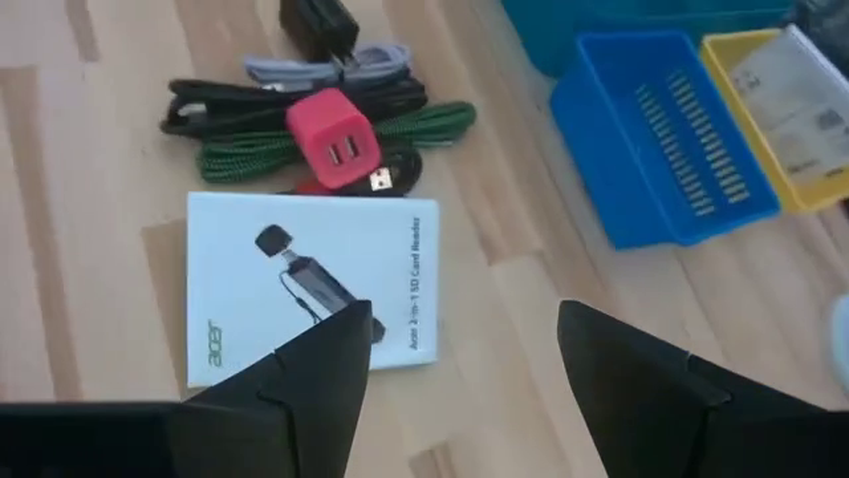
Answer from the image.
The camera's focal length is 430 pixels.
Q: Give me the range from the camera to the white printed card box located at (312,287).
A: 0.20 m
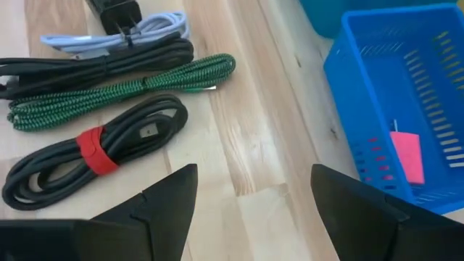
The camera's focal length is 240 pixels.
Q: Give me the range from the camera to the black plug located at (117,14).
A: 0.18 m
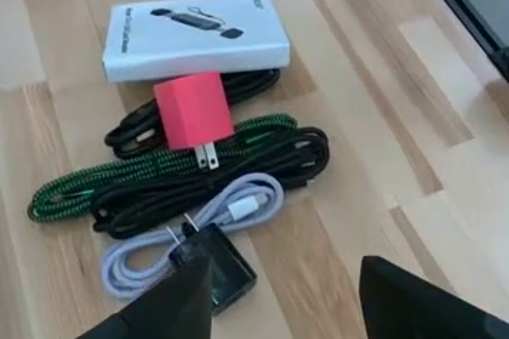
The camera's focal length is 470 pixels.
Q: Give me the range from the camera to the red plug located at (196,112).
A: 0.26 m
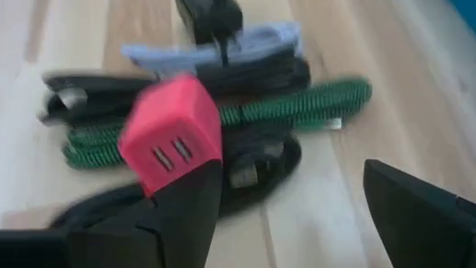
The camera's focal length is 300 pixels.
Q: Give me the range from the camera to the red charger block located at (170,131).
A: 0.11 m
